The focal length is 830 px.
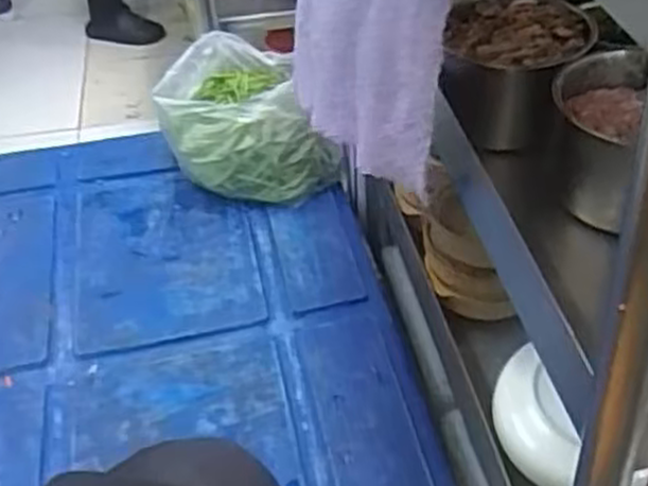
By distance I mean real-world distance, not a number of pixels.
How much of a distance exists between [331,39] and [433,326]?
537 mm

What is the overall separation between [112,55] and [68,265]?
1642 mm

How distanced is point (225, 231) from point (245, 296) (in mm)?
140

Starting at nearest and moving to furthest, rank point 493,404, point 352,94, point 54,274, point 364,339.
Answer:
point 352,94 < point 493,404 < point 364,339 < point 54,274

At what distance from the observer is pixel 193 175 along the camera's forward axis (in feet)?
4.384

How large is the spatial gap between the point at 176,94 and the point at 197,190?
154mm

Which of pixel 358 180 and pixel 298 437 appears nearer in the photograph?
pixel 298 437

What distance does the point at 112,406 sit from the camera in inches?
42.21

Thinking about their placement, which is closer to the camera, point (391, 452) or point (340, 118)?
point (340, 118)

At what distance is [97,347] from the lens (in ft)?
3.760

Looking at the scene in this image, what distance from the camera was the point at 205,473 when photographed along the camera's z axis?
0.518 m

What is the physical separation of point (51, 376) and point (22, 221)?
32.0 centimetres

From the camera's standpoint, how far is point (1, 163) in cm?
148.4

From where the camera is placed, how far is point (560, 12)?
2.880 ft

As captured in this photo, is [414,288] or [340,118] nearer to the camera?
[340,118]

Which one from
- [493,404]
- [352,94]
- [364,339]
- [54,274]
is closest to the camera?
[352,94]

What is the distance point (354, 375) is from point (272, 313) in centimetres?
17.2

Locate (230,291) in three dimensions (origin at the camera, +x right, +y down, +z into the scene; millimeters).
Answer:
(-130, 67, 1197)

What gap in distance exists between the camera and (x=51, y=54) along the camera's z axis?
2.745m

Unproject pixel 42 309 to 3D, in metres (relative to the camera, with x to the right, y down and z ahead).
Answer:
(-0.384, 0.090, 1.191)

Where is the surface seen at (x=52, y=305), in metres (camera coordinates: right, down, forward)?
(-0.376, 0.085, 1.205)

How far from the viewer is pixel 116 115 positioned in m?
2.520

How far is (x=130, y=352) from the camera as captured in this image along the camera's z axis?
3.695ft
